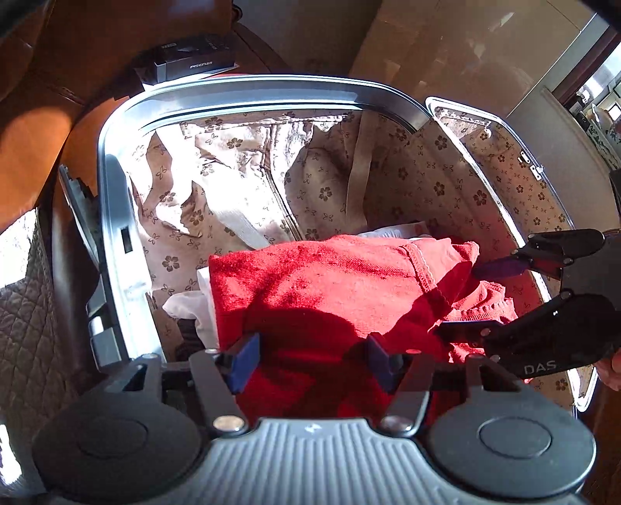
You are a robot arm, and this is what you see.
From the viewpoint of this photo, the black box at 194,64 is 351 mm away.
The vector from the surface at 252,267 to the open suitcase at 116,217 has a length of 82 mm.
Taking depth into account, the red knitted garment at 330,279 and the black box at 194,64 are 438 mm apart.
From where the picture was taken, the surface at 252,267 is about 150 mm away.
In the comparison between the white garment at 186,304 and the red knitted garment at 330,279, the closer to the camera is the red knitted garment.
